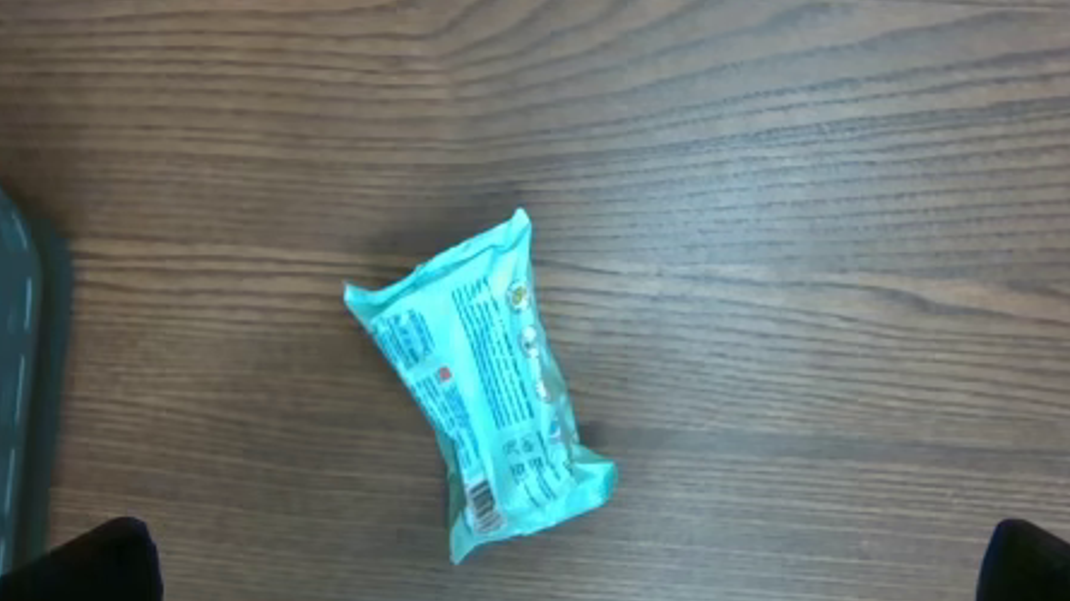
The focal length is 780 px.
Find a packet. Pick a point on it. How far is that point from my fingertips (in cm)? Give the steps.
Where the fingertips would meet: pixel (547, 565), depth ≈ 9.5 cm
Packet: pixel (450, 323), depth ≈ 31.7 cm
Ahead = object depth − fingertip depth = 31.7 − 9.5 = 22.2 cm
Right of the fingertips ≈ -4.1 cm
Down from the fingertips ≈ -2.0 cm
Straight-line distance = √(ahead² + right² + down²) = √(22.2² + (-4.1)² + (-2.0)²) = 22.7 cm
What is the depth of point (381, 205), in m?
0.346
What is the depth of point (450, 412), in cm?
31.4
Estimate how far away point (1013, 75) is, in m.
0.341
